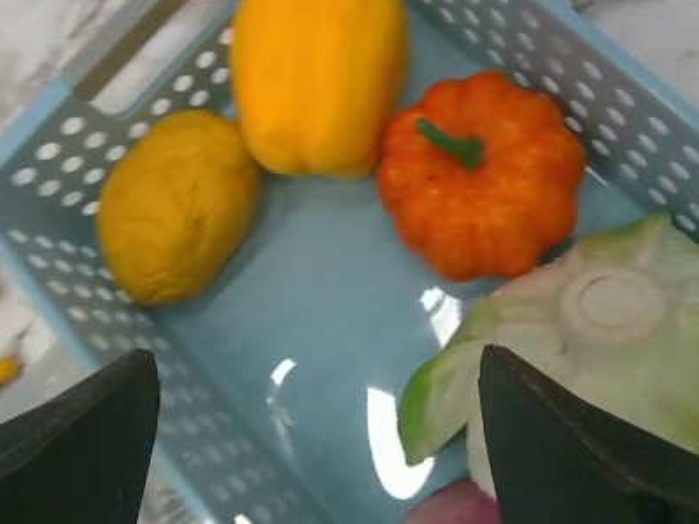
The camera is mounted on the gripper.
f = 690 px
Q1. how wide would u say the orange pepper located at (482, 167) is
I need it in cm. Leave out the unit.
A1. 7.7

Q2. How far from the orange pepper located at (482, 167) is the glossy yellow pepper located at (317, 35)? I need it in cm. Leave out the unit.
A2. 8.1

